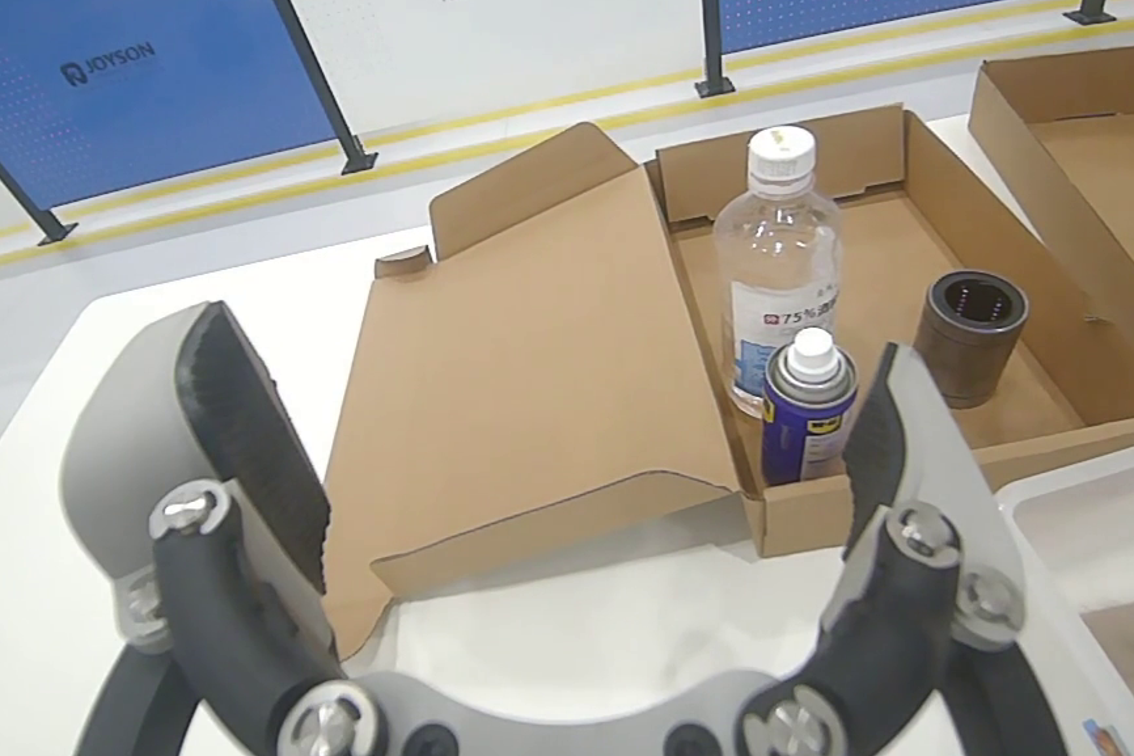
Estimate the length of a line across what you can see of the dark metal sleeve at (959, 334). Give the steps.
True size ~ 4.9 cm
Endpoints: (921, 319), (1009, 355)
Size in pixels = sqrt((1009 - 921)**2 + (355 - 319)**2) = 95 px
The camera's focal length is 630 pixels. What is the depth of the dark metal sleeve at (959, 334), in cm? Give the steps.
Depth = focal length * true size / size in pixels = 630 * 4.9 / 95 = 32.5 cm
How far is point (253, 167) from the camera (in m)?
2.616
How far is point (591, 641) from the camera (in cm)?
32.7
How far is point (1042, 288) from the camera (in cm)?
37.3
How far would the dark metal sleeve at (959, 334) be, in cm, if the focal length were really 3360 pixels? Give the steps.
Depth = focal length * true size / size in pixels = 3360 * 4.9 / 95 = 173.3 cm
